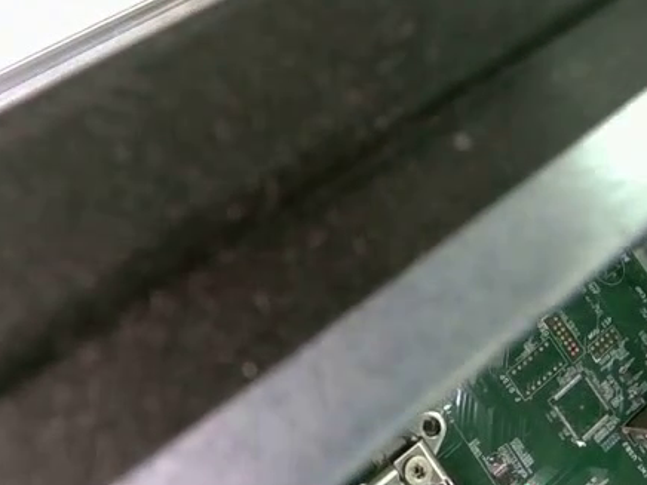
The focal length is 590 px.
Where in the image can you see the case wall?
(245, 238)

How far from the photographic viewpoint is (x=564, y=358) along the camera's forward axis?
0.642 feet

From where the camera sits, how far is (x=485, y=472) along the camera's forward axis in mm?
181

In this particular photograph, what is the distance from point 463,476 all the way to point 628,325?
78 mm

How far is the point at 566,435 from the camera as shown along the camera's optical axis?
7.50 inches

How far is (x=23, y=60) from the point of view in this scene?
0.19 meters

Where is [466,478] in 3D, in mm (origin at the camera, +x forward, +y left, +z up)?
(179, -42, -70)

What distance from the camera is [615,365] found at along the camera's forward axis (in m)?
0.20

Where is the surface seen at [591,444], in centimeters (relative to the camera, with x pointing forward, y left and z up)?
(19.2, -8.4, -6.4)

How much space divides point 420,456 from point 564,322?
0.07 metres

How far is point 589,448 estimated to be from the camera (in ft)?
0.63

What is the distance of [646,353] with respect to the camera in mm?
204

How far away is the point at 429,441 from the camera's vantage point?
17.7 cm
